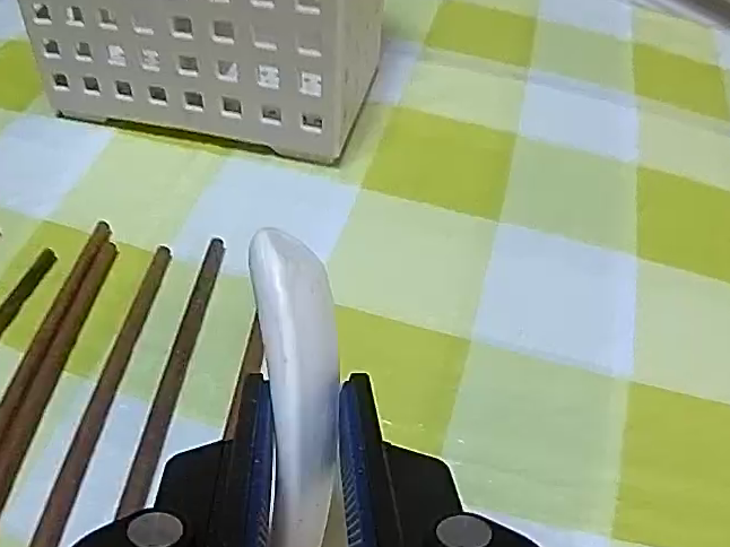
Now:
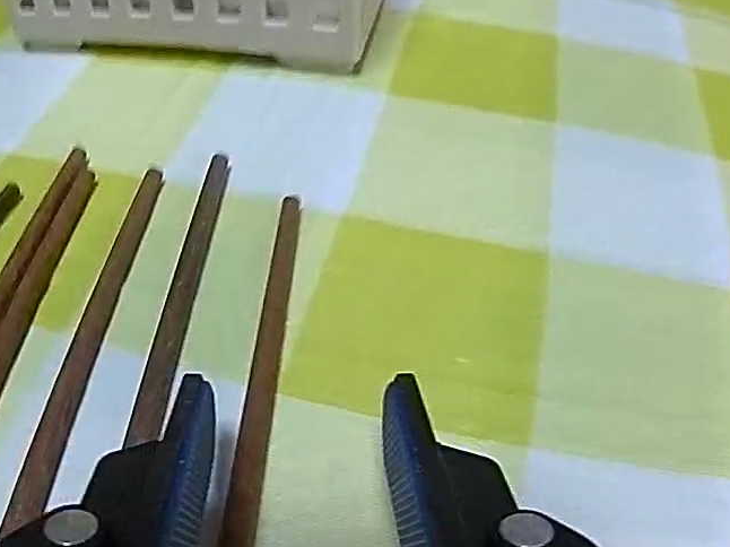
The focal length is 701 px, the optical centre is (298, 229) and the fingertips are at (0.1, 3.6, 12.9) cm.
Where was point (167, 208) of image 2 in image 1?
[173, 282]
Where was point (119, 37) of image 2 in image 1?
[139, 118]
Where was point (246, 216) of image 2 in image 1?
[234, 294]
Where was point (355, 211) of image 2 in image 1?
[322, 294]
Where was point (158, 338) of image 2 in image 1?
[161, 390]
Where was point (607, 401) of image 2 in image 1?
[500, 464]
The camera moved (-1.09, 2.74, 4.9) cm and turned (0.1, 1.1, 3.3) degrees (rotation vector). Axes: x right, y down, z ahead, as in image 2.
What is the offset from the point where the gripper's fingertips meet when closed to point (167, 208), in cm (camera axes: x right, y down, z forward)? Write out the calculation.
Same point in image 1: (173, 282)
Lens distortion: small
Without the rotation = (173, 282) rotated by (-0.1, -1.1, -3.3) degrees = (162, 291)
Parallax in y = 291 - 208 = 83 px
Pixels from centre = 291 - 229 = 62 px
Depth = (focal length * move down - pixels from centre * move ahead) / parallax = (701 * 2.74 - 62 * 4.9) / 83 = (1920.74 - 303.8) / 83 = 1616.94 / 83 = 19.5 cm
Right of the camera = (x - centre x) * depth / focal length = (167 - 298) * 19.5 / 701 = -3.6 cm
Down from the camera = (y - centre y) * depth / focal length = (208 - 229) * 19.5 / 701 = -0.6 cm
From the fingertips = (right, down, depth) - fingertips = (-3.6, -0.6, 19.5) - (0.1, 3.6, 12.9) = (-3.7, -4.2, 6.6) cm
Between the fingers? no
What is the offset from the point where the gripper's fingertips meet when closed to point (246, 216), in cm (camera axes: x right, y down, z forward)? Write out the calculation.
Same point in image 1: (234, 294)
Lens distortion: small
Without the rotation = (234, 294) rotated by (-0.1, -1.1, -3.3) degrees = (224, 299)
Parallax in y = 299 - 216 = 83 px
Pixels from centre = 299 - 229 = 70 px
Depth = (focal length * move down - pixels from centre * move ahead) / parallax = (701 * 2.74 - 70 * 4.9) / 83 = (1920.74 - 343) / 83 = 1577.74 / 83 = 19.0 cm
Right of the camera = (x - centre x) * depth / focal length = (246 - 298) * 19.0 / 701 = -1.4 cm
Down from the camera = (y - centre y) * depth / focal length = (216 - 229) * 19.0 / 701 = -0.4 cm
From the fingertips = (right, down, depth) - fingertips = (-1.4, -0.4, 19.0) - (0.1, 3.6, 12.9) = (-1.5, -4.0, 6.1) cm
Between the fingers? no
